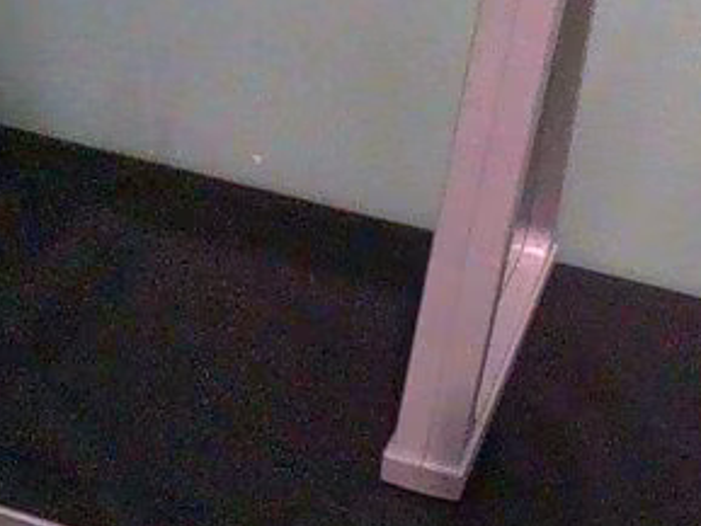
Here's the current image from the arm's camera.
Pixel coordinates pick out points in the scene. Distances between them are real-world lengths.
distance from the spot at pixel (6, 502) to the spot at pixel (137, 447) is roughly 4 cm
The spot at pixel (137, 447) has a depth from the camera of 30 cm.
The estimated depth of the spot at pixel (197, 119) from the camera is 48 cm.
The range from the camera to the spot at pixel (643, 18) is 38 cm.
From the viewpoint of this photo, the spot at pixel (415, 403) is 29 cm away.
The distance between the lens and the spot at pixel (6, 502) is 28 cm.
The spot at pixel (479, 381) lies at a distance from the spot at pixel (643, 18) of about 19 cm.
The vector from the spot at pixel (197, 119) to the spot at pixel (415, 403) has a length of 24 cm.
